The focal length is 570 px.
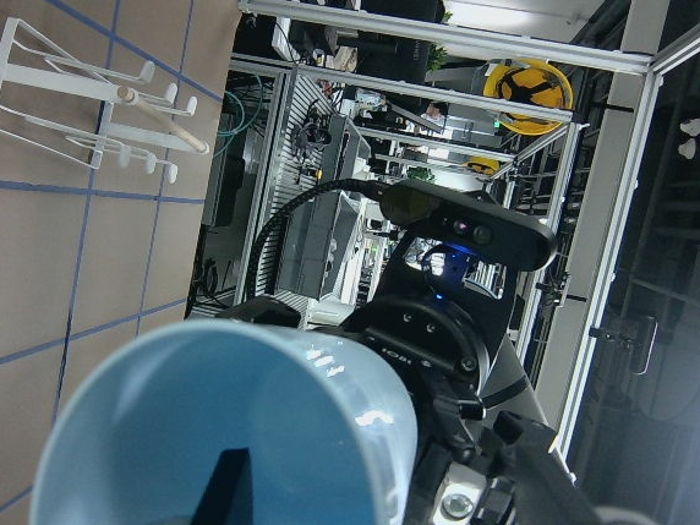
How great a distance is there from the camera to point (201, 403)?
0.175 metres

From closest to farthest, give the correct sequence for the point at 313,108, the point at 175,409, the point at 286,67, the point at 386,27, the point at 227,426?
1. the point at 175,409
2. the point at 227,426
3. the point at 386,27
4. the point at 286,67
5. the point at 313,108

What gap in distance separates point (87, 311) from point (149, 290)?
215mm

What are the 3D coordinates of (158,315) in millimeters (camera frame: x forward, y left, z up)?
(1211, 412, -113)

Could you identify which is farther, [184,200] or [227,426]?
[184,200]

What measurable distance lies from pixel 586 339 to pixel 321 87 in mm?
1475

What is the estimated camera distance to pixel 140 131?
33.90 inches

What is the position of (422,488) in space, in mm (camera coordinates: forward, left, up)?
(163, -21, -65)

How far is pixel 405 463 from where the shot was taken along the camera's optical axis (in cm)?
14.5

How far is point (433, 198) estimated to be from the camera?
27.7 cm

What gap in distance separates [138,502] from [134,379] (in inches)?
1.49

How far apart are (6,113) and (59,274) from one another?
26.2 centimetres

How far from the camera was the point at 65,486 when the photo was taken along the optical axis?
0.135m

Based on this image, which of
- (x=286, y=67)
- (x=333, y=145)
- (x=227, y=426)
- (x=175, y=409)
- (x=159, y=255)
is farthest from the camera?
(x=333, y=145)

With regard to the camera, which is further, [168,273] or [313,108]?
[313,108]

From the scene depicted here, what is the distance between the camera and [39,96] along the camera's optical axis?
2.360 ft

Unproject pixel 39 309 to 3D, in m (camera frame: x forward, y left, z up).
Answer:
(0.813, 0.450, -0.067)

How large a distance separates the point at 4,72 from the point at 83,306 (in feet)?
1.334

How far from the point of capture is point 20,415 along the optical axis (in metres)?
0.816

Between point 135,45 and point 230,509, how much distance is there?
37.14 inches

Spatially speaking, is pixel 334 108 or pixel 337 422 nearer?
pixel 337 422

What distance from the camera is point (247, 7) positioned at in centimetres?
127.4

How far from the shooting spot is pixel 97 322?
38.42 inches
